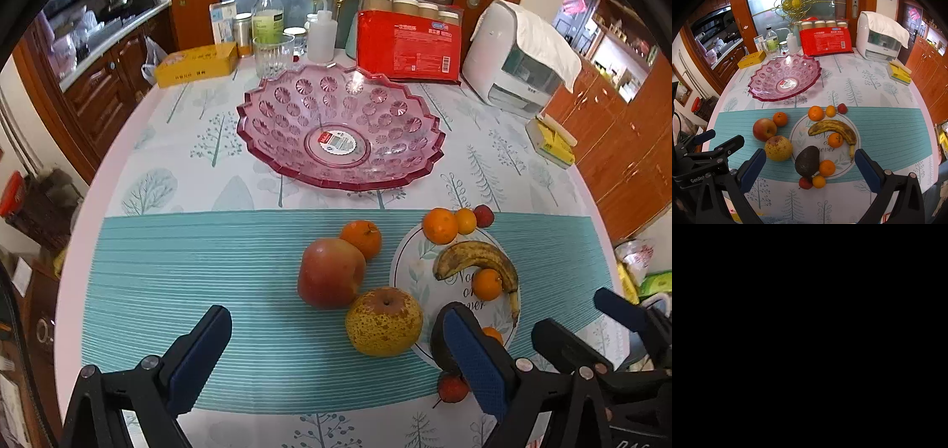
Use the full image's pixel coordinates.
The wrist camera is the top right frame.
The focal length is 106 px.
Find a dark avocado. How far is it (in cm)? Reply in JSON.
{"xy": [807, 161], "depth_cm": 22.3}
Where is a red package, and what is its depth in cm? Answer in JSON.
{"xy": [825, 41], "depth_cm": 42.7}
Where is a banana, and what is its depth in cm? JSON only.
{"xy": [834, 129], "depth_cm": 27.5}
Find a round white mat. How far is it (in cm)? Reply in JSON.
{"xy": [844, 165], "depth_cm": 24.9}
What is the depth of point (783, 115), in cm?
29.9
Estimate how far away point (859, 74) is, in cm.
41.1
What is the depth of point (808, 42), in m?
0.425
